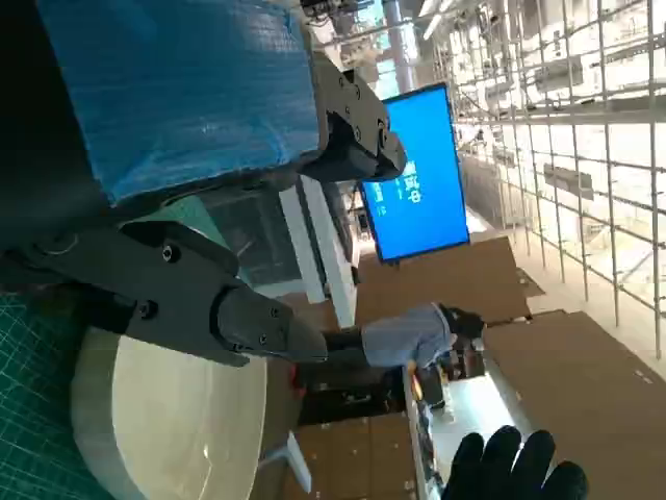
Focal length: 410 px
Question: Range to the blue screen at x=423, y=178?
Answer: 1.49 meters

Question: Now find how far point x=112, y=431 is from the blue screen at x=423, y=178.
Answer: 1.39 meters

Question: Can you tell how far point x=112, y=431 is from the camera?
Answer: 0.24 meters

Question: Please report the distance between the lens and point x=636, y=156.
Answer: 3.55 meters

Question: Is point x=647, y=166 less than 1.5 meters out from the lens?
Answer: No

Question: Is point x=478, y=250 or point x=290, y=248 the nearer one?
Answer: Point x=290, y=248

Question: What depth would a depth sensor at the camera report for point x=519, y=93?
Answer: 4.52 meters

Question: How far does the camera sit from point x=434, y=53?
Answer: 4.60 meters

